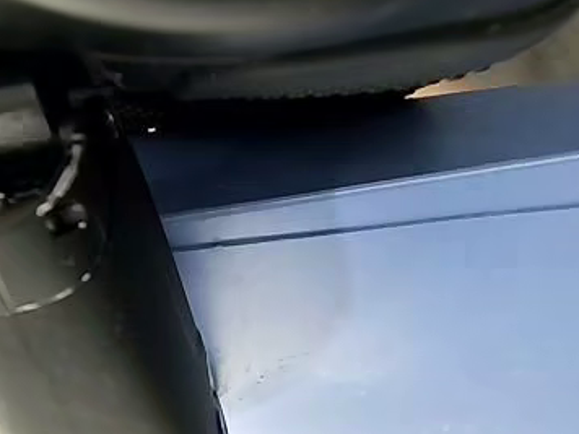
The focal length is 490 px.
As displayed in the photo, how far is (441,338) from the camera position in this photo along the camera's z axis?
0.328 feet

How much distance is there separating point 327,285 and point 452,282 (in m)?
0.022

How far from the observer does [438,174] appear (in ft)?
0.287

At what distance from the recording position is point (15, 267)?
0.172ft

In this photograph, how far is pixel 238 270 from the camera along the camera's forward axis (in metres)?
0.088

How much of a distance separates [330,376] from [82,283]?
0.209ft

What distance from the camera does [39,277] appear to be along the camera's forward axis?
0.054 meters

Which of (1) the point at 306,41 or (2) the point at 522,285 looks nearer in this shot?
(1) the point at 306,41

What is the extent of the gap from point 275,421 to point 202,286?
0.043 m

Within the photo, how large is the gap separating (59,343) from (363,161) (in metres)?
0.056

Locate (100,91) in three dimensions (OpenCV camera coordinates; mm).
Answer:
(-25, -16, 63)

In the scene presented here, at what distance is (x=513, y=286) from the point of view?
3.74 inches

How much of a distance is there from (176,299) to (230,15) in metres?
0.043

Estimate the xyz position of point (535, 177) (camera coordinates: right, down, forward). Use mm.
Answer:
(40, -6, 91)

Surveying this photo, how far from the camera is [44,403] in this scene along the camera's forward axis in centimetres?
6.2

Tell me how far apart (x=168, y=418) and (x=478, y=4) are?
65 mm

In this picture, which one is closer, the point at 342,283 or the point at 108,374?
the point at 108,374

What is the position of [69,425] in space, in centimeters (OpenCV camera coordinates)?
(-3.1, 3.0, 6.5)

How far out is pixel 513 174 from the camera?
9.0 centimetres

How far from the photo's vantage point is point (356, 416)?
11.2 centimetres

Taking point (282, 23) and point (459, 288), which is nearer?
point (282, 23)
